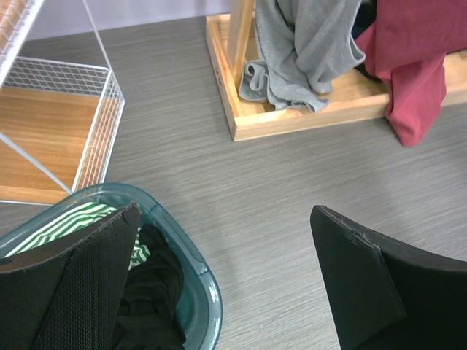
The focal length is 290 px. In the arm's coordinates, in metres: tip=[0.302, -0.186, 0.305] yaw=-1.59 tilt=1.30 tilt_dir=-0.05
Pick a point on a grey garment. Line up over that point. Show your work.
Grey garment: at (307, 47)
Where the gripper would land: (210, 270)
Gap right in the image ≈ 0.123 m
Gap up in the image ≈ 0.281 m
Image right, in the arm's axes = (cos(yaw), sin(yaw)) = (cos(-1.59), sin(-1.59)) = (-0.019, -1.000)
Image up, in the arm's axes = (-sin(yaw), cos(yaw)) = (1.000, -0.019)
Move = gap right · image right + gap up · image up = 0.123 · (-0.019, -1.000) + 0.281 · (1.000, -0.019) = (0.279, -0.128) m
Goal = tip + move = (0.302, -0.186) + (0.279, -0.128) = (0.581, -0.314) m
Length of the move = √(0.279² + (-0.128)²) = 0.307 m
Lined up already (within 0.02 m)? 0.307 ≥ 0.02, so no
